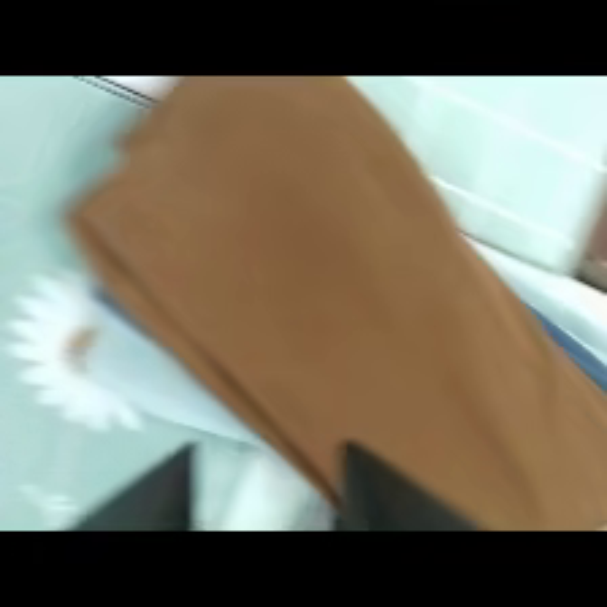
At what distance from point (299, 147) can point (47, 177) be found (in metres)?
0.184

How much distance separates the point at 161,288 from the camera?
436 mm

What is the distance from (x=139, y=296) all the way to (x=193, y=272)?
0.139 feet

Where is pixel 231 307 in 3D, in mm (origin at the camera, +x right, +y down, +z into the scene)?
(-22, -21, 436)

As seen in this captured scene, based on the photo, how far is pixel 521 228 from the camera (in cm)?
45.4

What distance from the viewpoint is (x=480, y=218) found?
454 mm

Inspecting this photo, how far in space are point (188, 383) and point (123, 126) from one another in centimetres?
19.3

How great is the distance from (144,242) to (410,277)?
188mm

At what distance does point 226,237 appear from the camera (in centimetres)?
43.3

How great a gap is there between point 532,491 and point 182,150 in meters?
0.347

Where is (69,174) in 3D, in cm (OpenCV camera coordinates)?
(-14.1, -11.8, 45.1)

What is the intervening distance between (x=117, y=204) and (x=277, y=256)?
4.61 inches

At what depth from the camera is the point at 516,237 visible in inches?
17.92

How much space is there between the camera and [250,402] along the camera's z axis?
44.6 centimetres

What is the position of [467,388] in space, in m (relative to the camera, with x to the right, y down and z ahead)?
(0.145, 0.037, 0.441)

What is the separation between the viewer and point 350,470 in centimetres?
17.8

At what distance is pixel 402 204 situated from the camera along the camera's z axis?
1.436 feet

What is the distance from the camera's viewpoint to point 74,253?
0.457m
